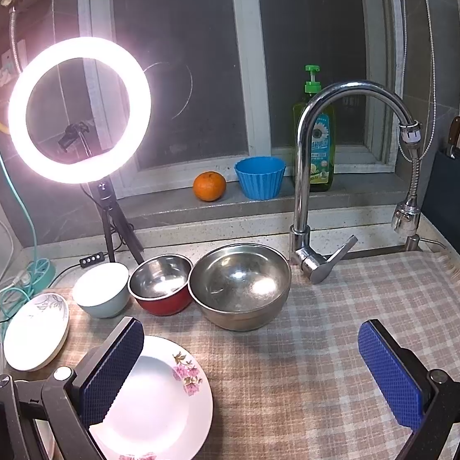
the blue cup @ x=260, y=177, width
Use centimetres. about 9.3 cm
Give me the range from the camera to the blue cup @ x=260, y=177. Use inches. about 19.9 in
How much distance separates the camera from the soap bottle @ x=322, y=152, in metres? about 0.501 m
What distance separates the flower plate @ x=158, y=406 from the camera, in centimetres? about 26.4 cm
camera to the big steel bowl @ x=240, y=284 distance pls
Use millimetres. about 393 mm
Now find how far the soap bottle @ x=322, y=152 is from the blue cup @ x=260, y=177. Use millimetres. about 143 mm
